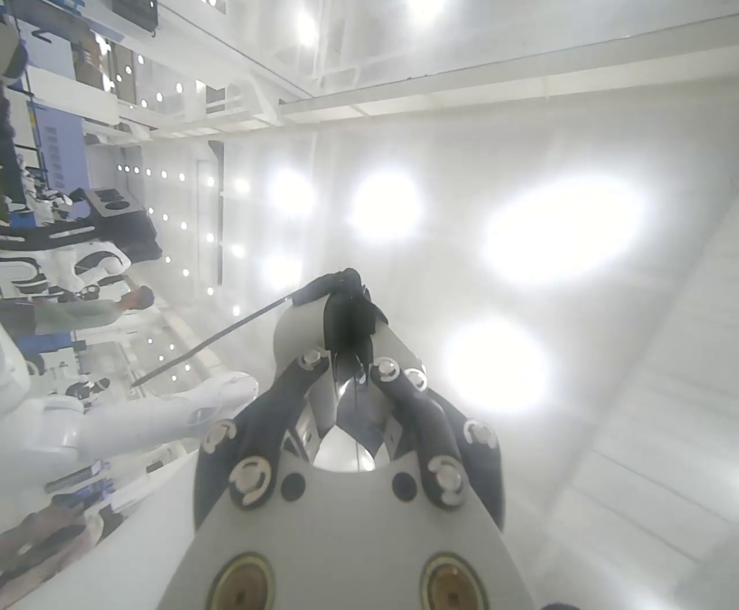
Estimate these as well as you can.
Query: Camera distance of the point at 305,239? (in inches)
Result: 137.6 inches
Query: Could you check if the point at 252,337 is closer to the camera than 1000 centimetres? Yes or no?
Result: yes
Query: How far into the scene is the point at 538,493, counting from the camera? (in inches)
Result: 82.9 inches
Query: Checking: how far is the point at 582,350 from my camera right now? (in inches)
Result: 72.6 inches
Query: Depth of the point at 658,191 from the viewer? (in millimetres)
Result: 1474 millimetres
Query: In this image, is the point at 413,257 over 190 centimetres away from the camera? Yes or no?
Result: yes
